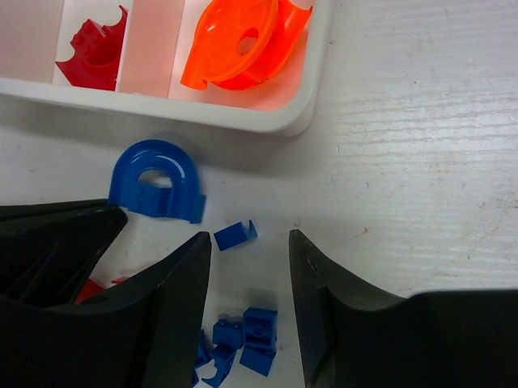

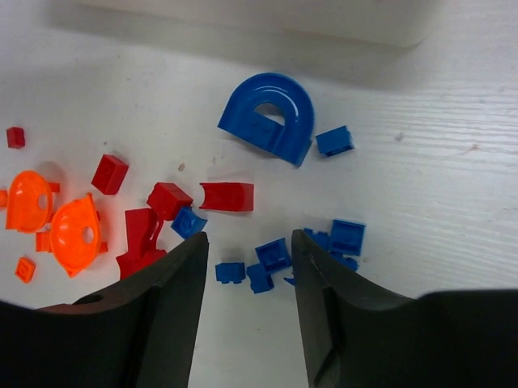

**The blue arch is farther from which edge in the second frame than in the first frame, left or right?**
left

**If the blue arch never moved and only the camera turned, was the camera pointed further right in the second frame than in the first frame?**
no

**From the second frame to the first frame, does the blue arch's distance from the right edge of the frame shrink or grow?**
grow

